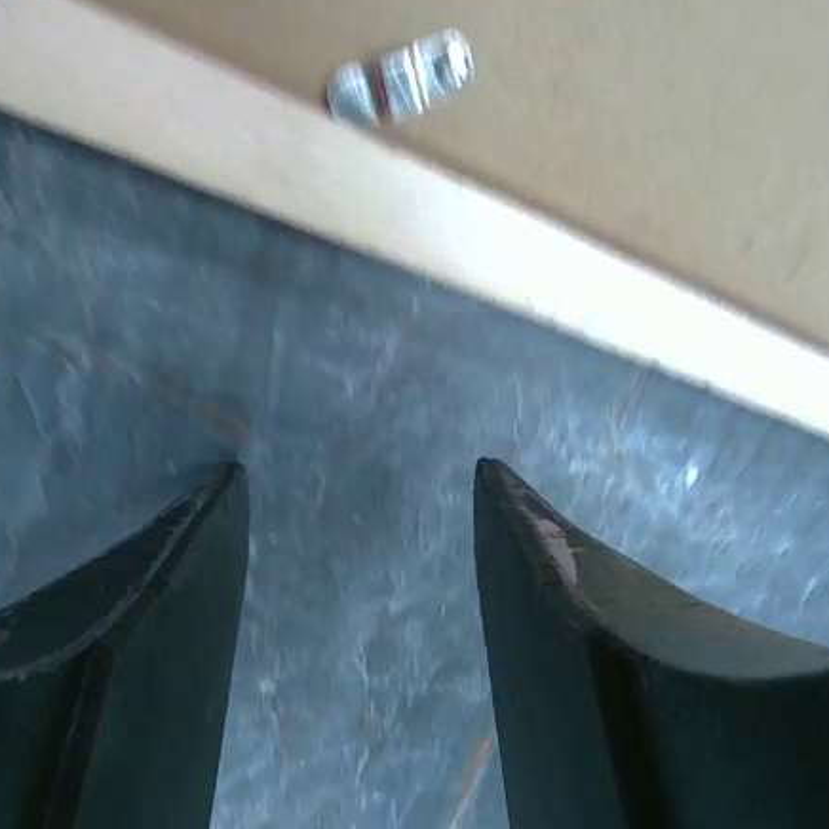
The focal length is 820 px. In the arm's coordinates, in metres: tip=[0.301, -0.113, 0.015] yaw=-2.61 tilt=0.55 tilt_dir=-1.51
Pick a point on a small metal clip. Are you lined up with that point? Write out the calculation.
Small metal clip: at (386, 88)
Where the gripper would land: (345, 456)
Error right in the picture ≈ 0.005 m
Error up in the picture ≈ 0.068 m
Picture right, in the arm's axes = (cos(yaw), sin(yaw)) = (cos(-2.61), sin(-2.61)) = (-0.862, -0.507)
Picture up, in the arm's axes = (-sin(yaw), cos(yaw)) = (0.507, -0.862)
Move = error right * picture right + error up * picture up = 0.005 * (-0.862, -0.507) + 0.068 * (0.507, -0.862) = (0.030, -0.061) m
Target = tip + move = (0.301, -0.113) + (0.030, -0.061) = (0.331, -0.174) m
Length of the move = sqrt(0.030^2 + (-0.061)^2) = 0.068 m
Lined up (within 0.02 m)? 0.068 >= 0.02, so no
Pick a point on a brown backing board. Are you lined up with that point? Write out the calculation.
Brown backing board: at (828, 105)
Where the gripper would land: (345, 456)
Error right in the picture ≈ 0.091 m
Error up in the picture ≈ 0.062 m
Picture right, in the arm's axes = (cos(yaw), sin(yaw)) = (cos(-2.61), sin(-2.61)) = (-0.862, -0.507)
Picture up, in the arm's axes = (-sin(yaw), cos(yaw)) = (0.507, -0.862)
Move = error right * picture right + error up * picture up = 0.091 * (-0.862, -0.507) + 0.062 * (0.507, -0.862) = (-0.047, -0.100) m
Target = tip + move = (0.301, -0.113) + (-0.047, -0.100) = (0.254, -0.213) m
Length of the move = sqrt((-0.047)^2 + (-0.100)^2) = 0.110 m
Lined up (within 0.02 m)? 0.110 >= 0.02, so no
